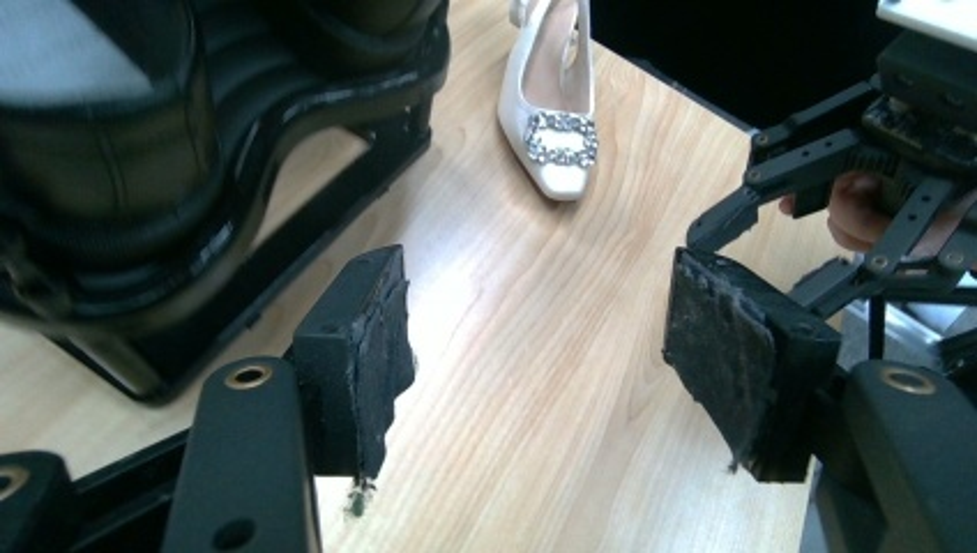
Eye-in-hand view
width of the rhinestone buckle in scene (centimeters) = 6
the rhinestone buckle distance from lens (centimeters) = 38
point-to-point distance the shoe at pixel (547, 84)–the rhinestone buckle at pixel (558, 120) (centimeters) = 7
